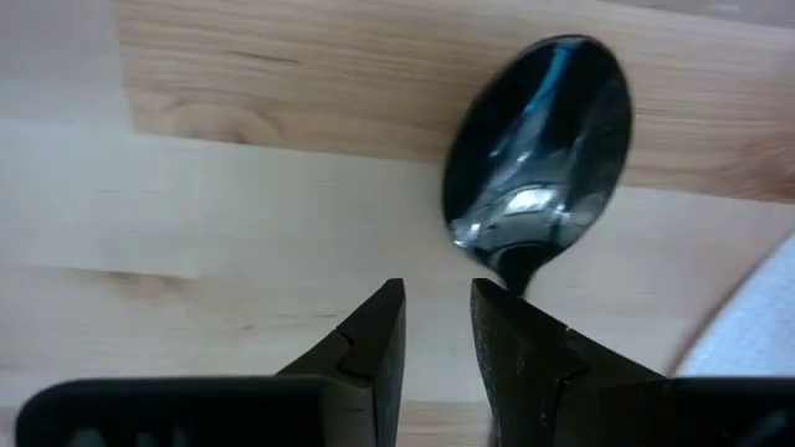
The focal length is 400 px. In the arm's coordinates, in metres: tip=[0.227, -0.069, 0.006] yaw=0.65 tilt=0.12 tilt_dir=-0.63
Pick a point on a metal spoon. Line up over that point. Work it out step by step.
Metal spoon: at (536, 148)
Spot straight below the gripper: (432, 267)
Gap right in the image ≈ 0.022 m
Gap up in the image ≈ 0.040 m
Image right, in the arm's axes = (cos(yaw), sin(yaw)) = (cos(0.65), sin(0.65)) = (0.796, 0.605)
Image up, in the arm's axes = (-sin(yaw), cos(yaw)) = (-0.605, 0.796)
Move = gap right × image right + gap up × image up = 0.022 × (0.796, 0.605) + 0.040 × (-0.605, 0.796) = (-0.007, 0.045) m
New position = tip + move = (0.227, -0.069) + (-0.007, 0.045) = (0.220, -0.024) m
Length of the move = √((-0.007)² + 0.045²) = 0.046 m
Lined up before moving (within 0.02 m)? 0.046 ≥ 0.02, so no
